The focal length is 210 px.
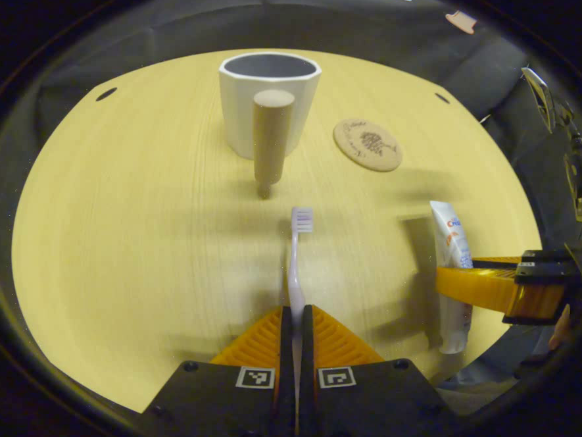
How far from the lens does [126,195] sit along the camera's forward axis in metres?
0.173

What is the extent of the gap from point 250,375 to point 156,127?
0.987 feet

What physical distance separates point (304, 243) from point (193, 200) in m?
0.111

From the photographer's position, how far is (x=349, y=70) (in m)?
0.320

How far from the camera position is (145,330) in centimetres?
12.6

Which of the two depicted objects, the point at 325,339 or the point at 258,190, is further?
the point at 258,190

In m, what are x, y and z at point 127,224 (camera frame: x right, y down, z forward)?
(-0.159, 0.006, 0.160)

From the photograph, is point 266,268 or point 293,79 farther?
point 266,268

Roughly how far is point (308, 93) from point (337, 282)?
0.176 metres

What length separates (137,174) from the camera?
18.3cm

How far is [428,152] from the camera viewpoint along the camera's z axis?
0.831 ft

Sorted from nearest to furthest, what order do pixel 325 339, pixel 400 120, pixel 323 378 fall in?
pixel 323 378
pixel 325 339
pixel 400 120

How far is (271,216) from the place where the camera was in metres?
0.181

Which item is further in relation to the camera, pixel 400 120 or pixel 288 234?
pixel 400 120

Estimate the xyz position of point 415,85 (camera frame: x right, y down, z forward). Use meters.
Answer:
(0.319, -0.393, 0.364)

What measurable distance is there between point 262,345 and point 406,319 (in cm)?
15.2

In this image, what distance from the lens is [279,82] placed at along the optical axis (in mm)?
115

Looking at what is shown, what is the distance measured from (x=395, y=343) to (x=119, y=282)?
0.270 meters

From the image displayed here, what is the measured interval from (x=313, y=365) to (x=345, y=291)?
0.331 feet

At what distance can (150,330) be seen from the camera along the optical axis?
4.99 inches

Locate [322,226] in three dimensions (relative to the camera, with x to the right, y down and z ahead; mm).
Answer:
(28, 8, 183)

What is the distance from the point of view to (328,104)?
0.254 m

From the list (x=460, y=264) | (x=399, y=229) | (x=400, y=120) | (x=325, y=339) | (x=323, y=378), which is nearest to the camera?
(x=323, y=378)
